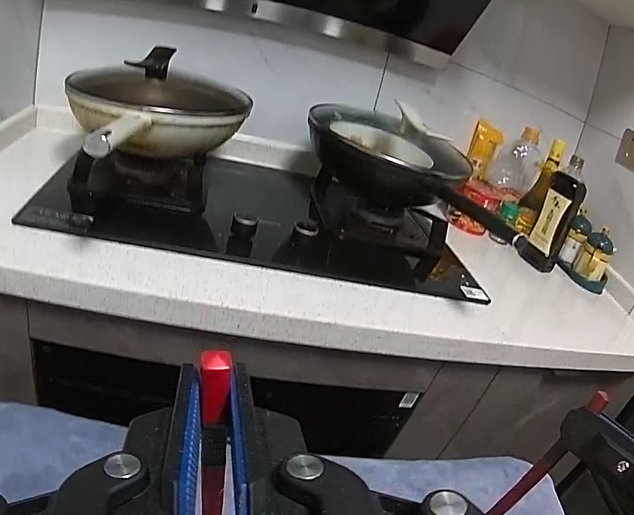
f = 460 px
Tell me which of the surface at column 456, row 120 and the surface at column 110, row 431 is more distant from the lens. the surface at column 456, row 120
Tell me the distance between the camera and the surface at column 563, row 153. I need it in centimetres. roughly 97.6 cm
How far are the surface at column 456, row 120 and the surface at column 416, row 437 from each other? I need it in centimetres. roughly 75.2 cm
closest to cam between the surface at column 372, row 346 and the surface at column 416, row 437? the surface at column 372, row 346
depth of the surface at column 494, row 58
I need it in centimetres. roughly 103.8 cm
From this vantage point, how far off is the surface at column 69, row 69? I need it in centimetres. roughly 87.1 cm
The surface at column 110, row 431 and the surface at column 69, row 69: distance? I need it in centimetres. roughly 84.3 cm
